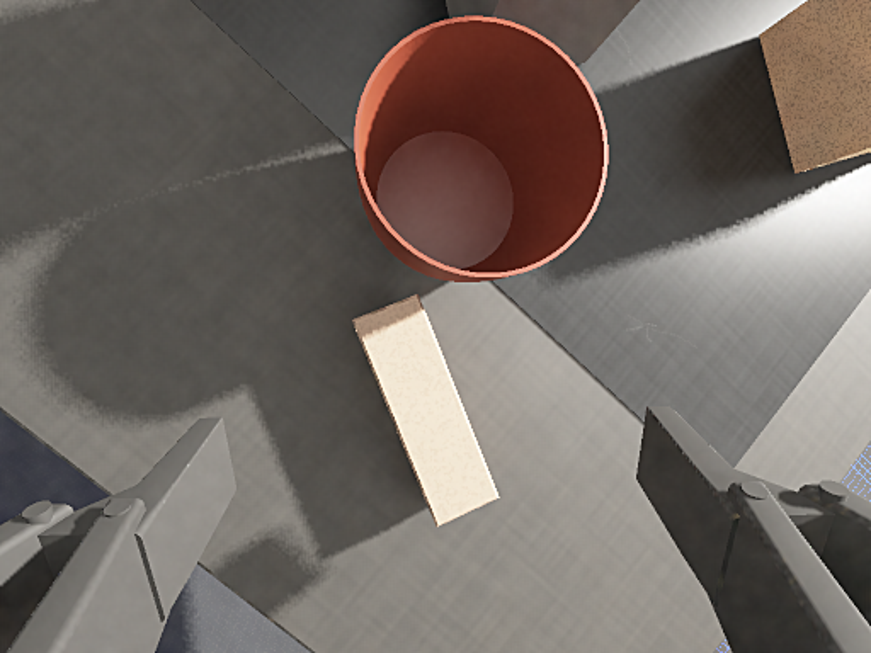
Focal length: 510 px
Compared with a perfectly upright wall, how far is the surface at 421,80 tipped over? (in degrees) 5°
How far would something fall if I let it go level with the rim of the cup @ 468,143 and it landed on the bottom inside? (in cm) 6 centimeters
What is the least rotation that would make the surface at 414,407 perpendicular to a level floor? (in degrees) 90°
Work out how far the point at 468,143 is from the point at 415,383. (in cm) 9 centimeters
